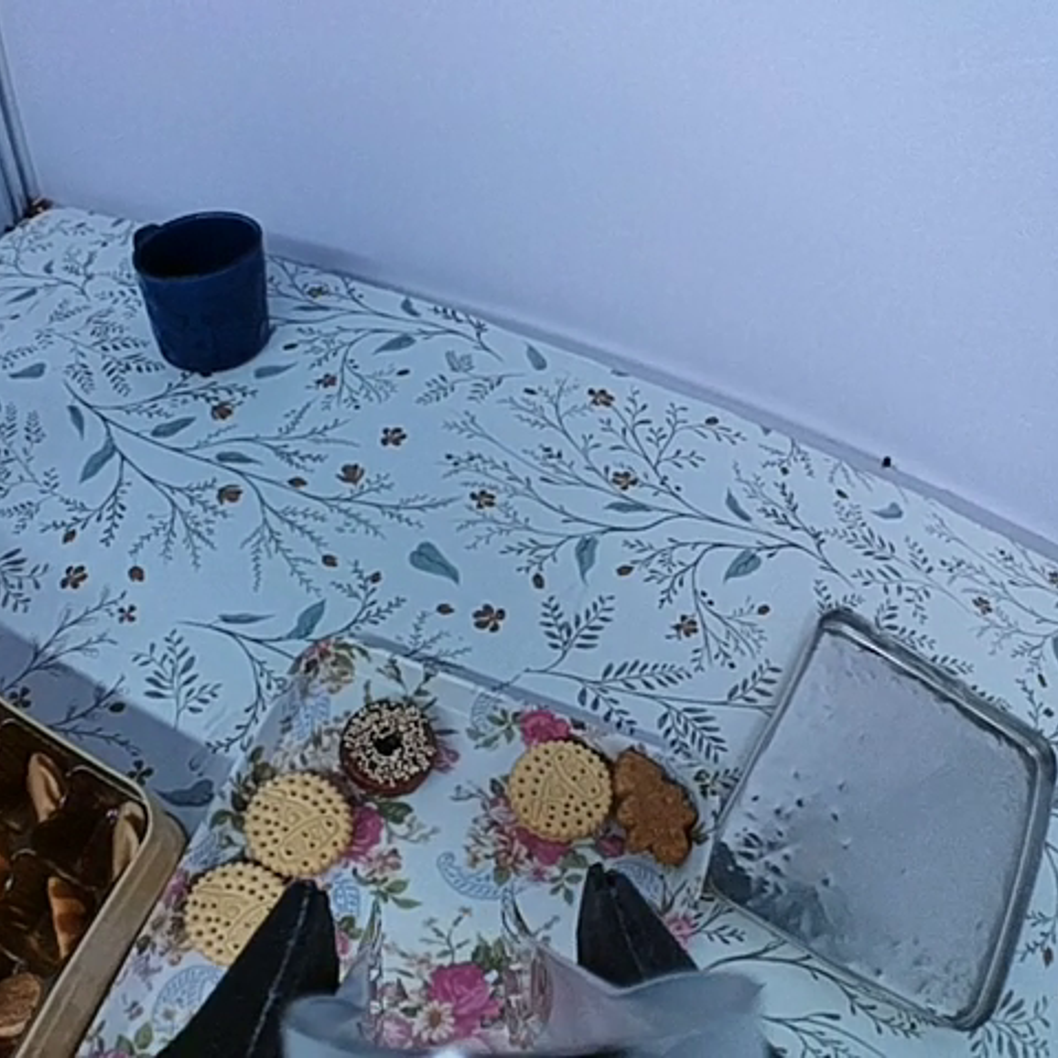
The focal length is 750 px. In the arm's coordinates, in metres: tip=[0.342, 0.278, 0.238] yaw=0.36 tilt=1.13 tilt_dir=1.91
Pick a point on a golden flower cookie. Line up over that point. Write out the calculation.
Golden flower cookie: pixel (232, 902)
Going straight down, the gripper lands at: (436, 998)
Error right in the image ~ -0.085 m
Error up in the image ~ 0.037 m
Image right, in the arm's axes = (cos(yaw), sin(yaw)) = (cos(0.36), sin(0.36)) = (0.936, 0.352)
Image up, in the arm's axes = (-sin(yaw), cos(yaw)) = (-0.352, 0.936)
Move = error right * image right + error up * image up = -0.085 * (0.936, 0.352) + 0.037 * (-0.352, 0.936) = (-0.093, 0.005) m
Target = tip + move = (0.342, 0.278) + (-0.093, 0.005) = (0.249, 0.283) m
Distance to move = sqrt((-0.093)**2 + 0.005**2) = 0.093 m
Already lined up (within 0.02 m)? 0.093 >= 0.02, so no
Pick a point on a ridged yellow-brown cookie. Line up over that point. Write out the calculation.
Ridged yellow-brown cookie: pixel (560, 781)
Going straight down, the gripper lands at: (436, 998)
Error right in the image ~ 0.057 m
Error up in the image ~ 0.095 m
Image right, in the arm's axes = (cos(yaw), sin(yaw)) = (cos(0.36), sin(0.36)) = (0.936, 0.352)
Image up, in the arm's axes = (-sin(yaw), cos(yaw)) = (-0.352, 0.936)
Move = error right * image right + error up * image up = 0.057 * (0.936, 0.352) + 0.095 * (-0.352, 0.936) = (0.020, 0.109) m
Target = tip + move = (0.342, 0.278) + (0.020, 0.109) = (0.362, 0.387) m
Distance to move = sqrt(0.020**2 + 0.109**2) = 0.111 m
Already lined up (within 0.02 m)? 0.111 >= 0.02, so no
